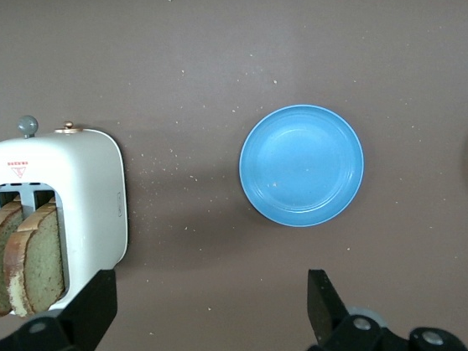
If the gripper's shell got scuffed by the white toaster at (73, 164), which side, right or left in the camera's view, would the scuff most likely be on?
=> Left
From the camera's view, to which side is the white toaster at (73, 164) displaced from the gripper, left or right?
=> Left
